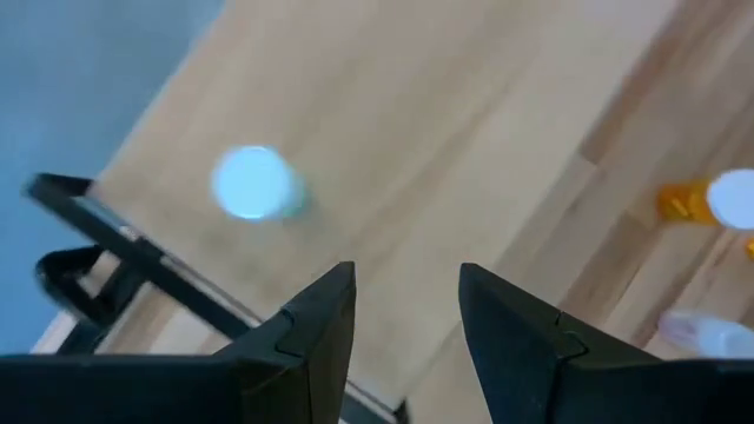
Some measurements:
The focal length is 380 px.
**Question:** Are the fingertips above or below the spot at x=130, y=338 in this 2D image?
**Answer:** above

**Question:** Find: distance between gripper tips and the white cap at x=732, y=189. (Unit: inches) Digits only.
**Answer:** 12.3

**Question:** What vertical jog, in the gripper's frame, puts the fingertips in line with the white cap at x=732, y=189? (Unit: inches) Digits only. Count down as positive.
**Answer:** 0.9

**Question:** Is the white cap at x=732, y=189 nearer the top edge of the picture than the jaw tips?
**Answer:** yes

